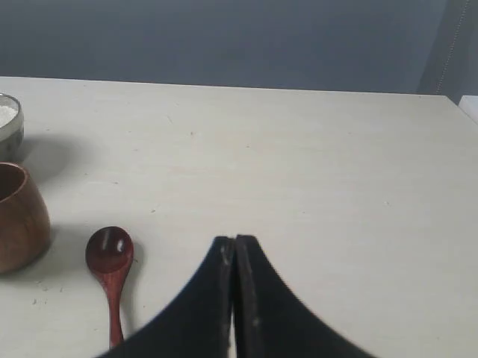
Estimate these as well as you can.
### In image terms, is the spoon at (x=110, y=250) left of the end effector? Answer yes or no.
yes

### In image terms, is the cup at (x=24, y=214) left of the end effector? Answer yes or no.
yes

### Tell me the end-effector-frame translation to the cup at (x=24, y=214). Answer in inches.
6.7 left / 2.8 down / 6.7 forward

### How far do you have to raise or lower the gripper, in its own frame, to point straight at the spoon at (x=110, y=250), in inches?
4.5 down

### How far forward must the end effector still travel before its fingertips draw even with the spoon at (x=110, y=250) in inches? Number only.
7.2

